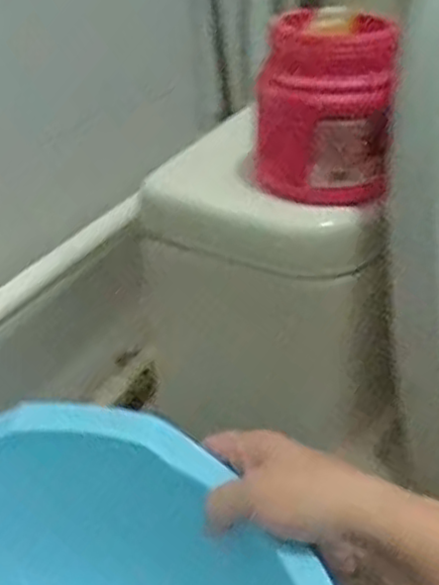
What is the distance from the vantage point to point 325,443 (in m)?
0.60

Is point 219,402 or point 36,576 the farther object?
point 219,402

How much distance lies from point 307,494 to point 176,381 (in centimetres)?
26.3

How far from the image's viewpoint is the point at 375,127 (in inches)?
19.15

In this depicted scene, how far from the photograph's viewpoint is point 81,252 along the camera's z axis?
598 mm

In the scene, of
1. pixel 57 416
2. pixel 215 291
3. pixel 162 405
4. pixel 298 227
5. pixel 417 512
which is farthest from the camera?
pixel 162 405

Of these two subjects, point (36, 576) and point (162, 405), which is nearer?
point (36, 576)

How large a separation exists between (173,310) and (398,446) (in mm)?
206

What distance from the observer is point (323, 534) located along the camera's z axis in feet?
1.23

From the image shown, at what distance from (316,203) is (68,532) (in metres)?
0.28

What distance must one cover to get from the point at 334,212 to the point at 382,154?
0.05 meters

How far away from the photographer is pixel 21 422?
0.47 meters

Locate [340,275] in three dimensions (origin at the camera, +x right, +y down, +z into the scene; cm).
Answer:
(8.3, -1.1, 51.4)

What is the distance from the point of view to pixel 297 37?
48.9 cm

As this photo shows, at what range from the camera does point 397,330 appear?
0.52 meters

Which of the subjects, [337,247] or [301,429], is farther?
[301,429]

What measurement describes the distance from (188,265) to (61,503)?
0.20 metres

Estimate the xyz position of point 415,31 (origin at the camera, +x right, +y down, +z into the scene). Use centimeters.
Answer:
(23.2, -30.9, 90.1)

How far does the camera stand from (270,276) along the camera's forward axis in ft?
1.78

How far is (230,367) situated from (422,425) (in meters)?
0.16

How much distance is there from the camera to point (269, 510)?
0.39m

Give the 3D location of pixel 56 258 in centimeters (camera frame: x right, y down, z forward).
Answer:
(-13.0, -2.7, 60.2)

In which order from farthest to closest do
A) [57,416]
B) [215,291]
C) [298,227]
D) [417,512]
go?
[215,291] → [298,227] → [57,416] → [417,512]
